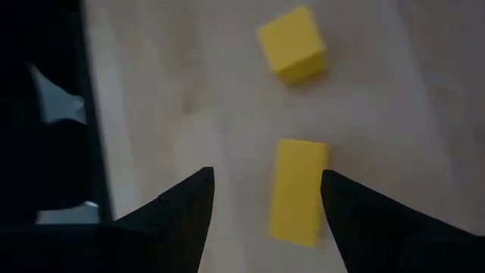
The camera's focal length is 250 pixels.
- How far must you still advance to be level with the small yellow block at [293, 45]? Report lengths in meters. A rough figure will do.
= 0.04
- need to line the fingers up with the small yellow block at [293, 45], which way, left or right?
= right
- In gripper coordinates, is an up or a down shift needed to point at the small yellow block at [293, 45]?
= up
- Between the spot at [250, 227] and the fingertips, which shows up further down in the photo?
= the spot at [250, 227]
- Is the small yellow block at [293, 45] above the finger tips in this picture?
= yes
